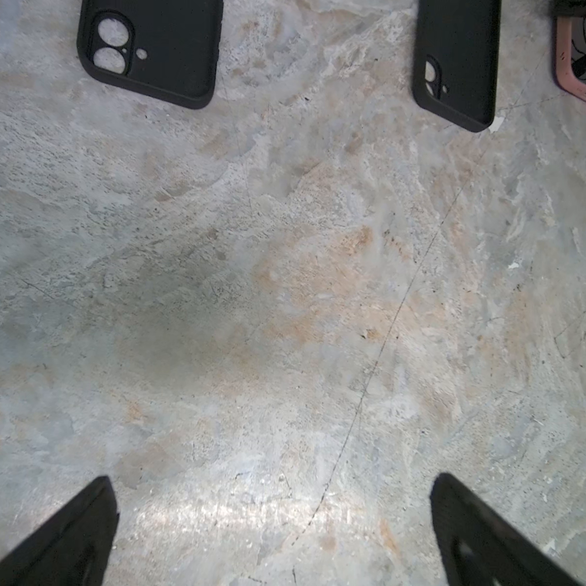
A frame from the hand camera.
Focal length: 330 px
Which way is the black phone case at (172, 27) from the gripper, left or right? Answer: Left.
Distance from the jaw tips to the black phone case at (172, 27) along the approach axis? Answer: 18.6 cm.
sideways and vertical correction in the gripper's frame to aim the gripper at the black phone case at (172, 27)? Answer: Left: 5.6 cm, then up: 13.7 cm.
